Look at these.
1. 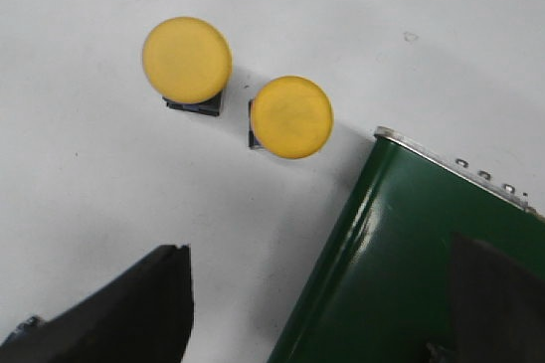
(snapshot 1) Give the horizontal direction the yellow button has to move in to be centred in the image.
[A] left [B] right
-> B
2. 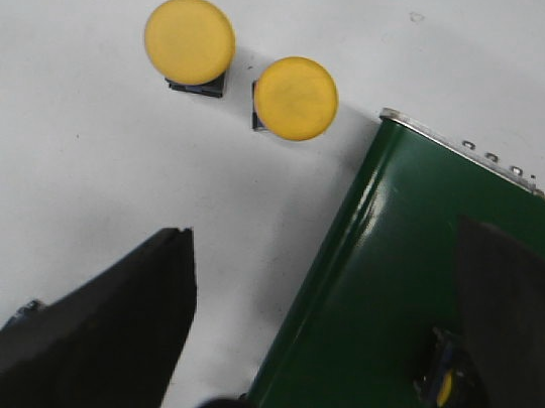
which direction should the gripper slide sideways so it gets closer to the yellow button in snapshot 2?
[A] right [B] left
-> B
